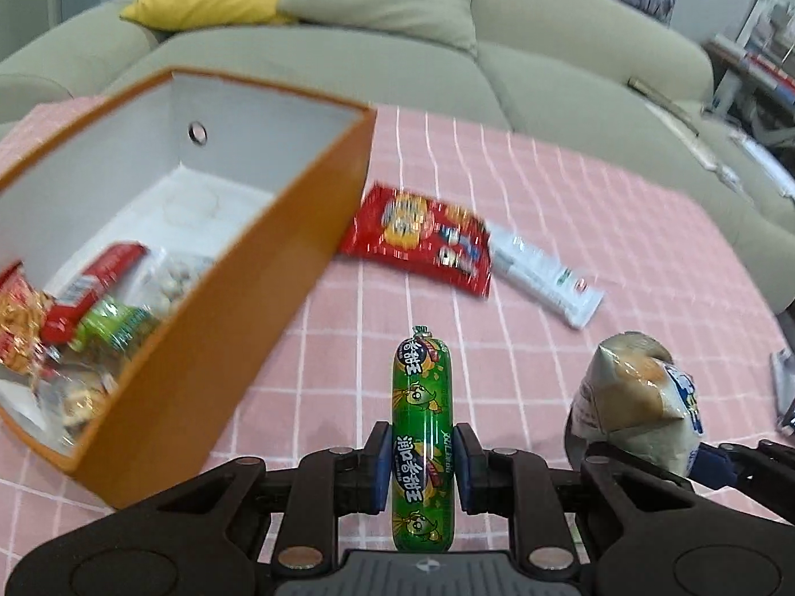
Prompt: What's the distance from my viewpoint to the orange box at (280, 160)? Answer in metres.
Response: Somewhere near 0.330 metres.

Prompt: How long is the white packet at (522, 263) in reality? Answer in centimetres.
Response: 11.4 centimetres, roughly.

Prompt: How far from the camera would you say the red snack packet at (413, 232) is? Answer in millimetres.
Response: Around 340 millimetres.

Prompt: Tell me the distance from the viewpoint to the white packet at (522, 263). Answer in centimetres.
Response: Maybe 37.2 centimetres.

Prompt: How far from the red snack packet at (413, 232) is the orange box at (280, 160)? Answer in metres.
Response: Estimated: 0.134 metres.

